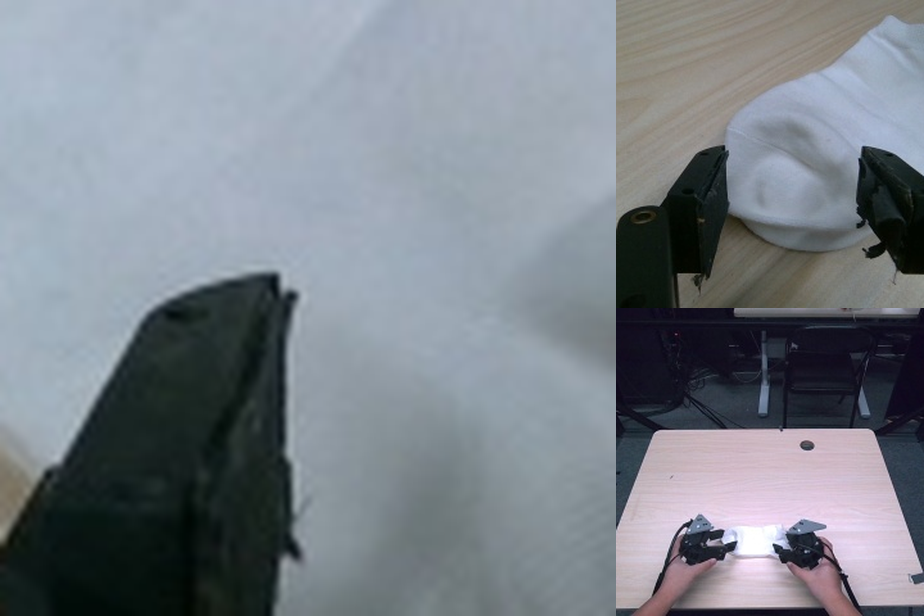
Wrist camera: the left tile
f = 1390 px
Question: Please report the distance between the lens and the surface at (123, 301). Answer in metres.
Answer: 0.127 m

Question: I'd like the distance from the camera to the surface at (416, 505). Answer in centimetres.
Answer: 10.2 cm

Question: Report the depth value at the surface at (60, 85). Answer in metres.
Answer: 0.153 m

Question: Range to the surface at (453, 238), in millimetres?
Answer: 118 mm

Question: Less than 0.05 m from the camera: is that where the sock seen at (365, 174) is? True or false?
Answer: false

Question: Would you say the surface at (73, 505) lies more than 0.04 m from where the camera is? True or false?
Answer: true

